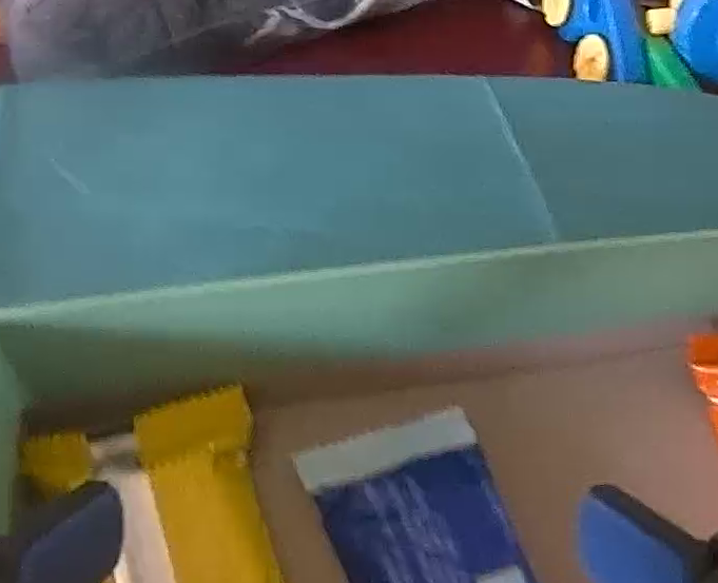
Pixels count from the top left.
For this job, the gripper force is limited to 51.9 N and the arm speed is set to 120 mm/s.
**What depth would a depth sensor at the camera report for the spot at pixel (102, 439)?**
The estimated depth of the spot at pixel (102, 439) from the camera is 20.8 cm.

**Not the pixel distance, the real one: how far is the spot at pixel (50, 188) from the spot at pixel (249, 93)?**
The vector from the spot at pixel (50, 188) to the spot at pixel (249, 93) has a length of 10.0 cm.

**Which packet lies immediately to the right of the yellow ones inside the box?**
The blue packet

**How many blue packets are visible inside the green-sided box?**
One blue packet

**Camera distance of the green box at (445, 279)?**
The green box at (445, 279) lies at roughly 21.5 cm from the camera.

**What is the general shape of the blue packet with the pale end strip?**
The blue packet is roughly rectangular.

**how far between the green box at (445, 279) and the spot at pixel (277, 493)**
The Euclidean distance from the green box at (445, 279) to the spot at pixel (277, 493) measures 7.7 cm.

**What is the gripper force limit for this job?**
51.9 N

